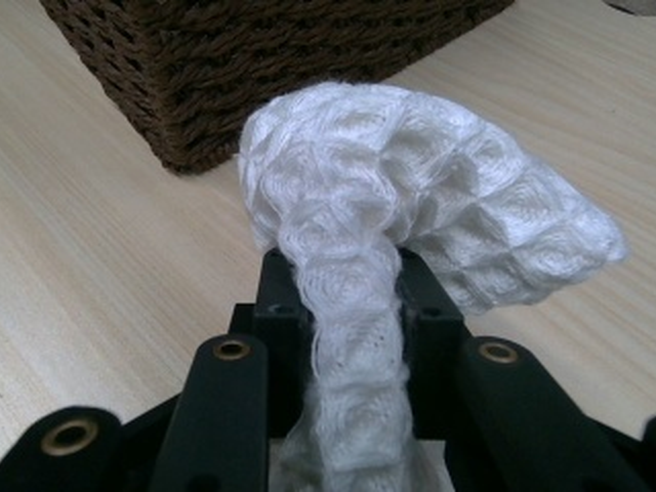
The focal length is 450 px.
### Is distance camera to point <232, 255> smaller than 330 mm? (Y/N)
Y

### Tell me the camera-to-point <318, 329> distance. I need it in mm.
approx. 76 mm

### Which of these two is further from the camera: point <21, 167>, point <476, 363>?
point <21, 167>

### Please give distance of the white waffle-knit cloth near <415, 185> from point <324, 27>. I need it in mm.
approx. 129 mm

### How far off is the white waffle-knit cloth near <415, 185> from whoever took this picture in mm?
approx. 90 mm

